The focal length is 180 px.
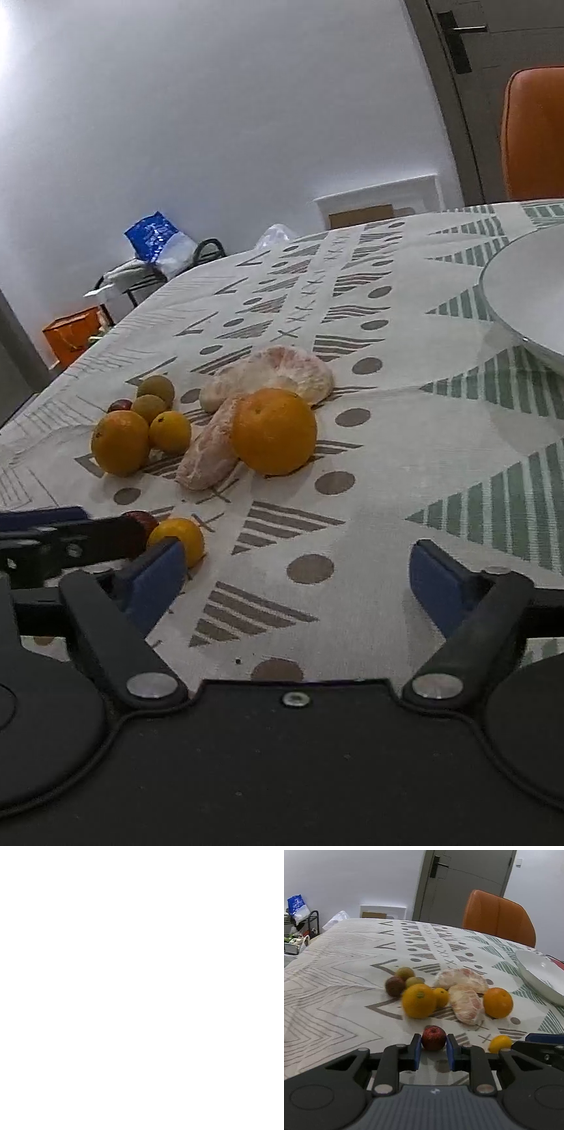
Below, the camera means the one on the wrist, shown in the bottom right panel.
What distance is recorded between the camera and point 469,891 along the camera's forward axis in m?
1.51

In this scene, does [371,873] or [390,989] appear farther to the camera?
[371,873]

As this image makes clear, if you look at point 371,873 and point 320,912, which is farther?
point 320,912

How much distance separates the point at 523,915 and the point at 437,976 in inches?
33.42

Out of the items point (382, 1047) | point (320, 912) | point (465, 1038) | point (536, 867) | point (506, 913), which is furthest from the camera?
point (320, 912)

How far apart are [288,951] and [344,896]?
749 mm

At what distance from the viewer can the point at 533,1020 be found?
22.8cm

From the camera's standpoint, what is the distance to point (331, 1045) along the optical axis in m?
0.14

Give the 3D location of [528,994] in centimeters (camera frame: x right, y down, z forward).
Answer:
(19.5, 0.6, 28.3)

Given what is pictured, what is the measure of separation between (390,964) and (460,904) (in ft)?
5.29

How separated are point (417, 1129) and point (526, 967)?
0.43 metres

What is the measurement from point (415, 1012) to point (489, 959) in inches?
10.03

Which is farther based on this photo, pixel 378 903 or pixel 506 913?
pixel 378 903

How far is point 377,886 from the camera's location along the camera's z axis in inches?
55.29

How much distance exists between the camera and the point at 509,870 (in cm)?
133.6

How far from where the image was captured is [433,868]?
134.7 cm

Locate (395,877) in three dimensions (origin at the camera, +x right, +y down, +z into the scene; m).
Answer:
(-0.288, -1.059, 1.376)

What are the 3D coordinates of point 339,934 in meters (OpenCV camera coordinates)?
(-0.201, -0.133, 0.364)

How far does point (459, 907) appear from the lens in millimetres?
1605

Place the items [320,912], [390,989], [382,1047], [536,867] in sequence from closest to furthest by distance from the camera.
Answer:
[382,1047] → [390,989] → [536,867] → [320,912]

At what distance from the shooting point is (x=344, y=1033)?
159 mm

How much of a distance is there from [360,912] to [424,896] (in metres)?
0.64

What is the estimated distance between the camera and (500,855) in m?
1.26
